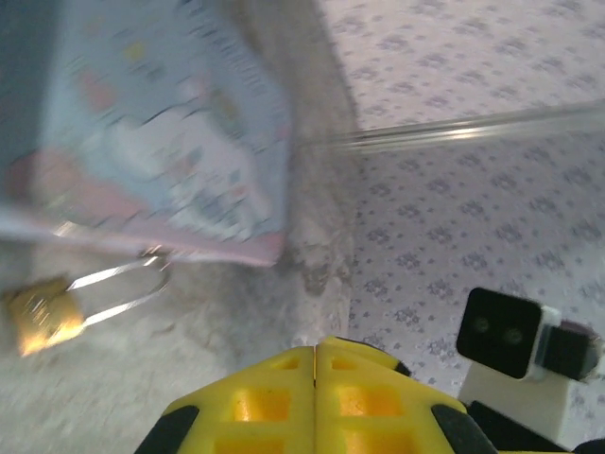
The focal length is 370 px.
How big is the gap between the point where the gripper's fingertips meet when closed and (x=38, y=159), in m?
0.101

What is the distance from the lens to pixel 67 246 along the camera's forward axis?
7.67 inches

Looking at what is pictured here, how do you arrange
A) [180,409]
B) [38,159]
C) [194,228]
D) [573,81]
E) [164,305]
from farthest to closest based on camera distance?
1. [573,81]
2. [164,305]
3. [194,228]
4. [38,159]
5. [180,409]

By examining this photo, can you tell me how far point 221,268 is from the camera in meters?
0.323

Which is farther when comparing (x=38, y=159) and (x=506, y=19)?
(x=506, y=19)

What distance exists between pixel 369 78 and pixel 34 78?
0.710 metres

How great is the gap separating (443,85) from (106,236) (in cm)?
76.1

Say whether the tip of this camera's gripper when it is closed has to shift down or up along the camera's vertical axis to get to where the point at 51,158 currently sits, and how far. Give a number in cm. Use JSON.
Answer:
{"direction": "up", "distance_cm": 5.7}

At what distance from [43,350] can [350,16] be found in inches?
25.10

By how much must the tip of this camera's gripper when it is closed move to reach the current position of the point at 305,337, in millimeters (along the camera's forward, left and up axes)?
(403, 3, -111)

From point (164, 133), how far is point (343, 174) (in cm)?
54.2

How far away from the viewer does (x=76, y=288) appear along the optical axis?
0.653 ft

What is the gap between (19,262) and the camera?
173 mm

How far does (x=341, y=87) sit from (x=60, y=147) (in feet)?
2.105

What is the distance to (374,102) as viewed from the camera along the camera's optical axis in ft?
2.662

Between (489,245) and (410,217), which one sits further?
(410,217)

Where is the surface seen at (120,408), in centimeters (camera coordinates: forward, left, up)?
(22.2, 11.3, -10.9)

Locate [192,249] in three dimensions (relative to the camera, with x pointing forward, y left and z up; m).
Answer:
(0.177, 0.055, -0.010)

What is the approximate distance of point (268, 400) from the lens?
0.072 meters

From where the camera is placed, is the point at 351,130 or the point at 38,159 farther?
the point at 351,130

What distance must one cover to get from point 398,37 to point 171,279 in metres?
0.594

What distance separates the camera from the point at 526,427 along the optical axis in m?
0.172

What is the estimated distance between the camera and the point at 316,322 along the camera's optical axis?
535mm

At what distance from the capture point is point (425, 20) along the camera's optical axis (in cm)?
61.3

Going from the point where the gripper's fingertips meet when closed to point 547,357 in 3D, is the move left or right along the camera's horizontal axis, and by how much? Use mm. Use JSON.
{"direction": "right", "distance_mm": 119}

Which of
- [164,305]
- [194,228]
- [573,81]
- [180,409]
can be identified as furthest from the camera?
[573,81]

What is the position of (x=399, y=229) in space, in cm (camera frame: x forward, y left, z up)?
(81.8, -20.3, -0.4)
